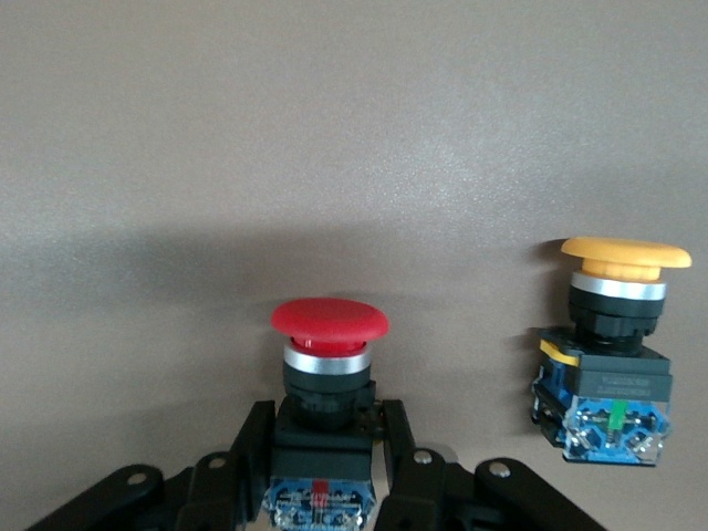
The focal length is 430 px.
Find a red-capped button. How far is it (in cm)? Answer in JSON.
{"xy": [328, 326], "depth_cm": 13.1}
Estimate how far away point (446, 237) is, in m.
0.164
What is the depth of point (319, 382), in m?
0.132
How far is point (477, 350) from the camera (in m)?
0.169
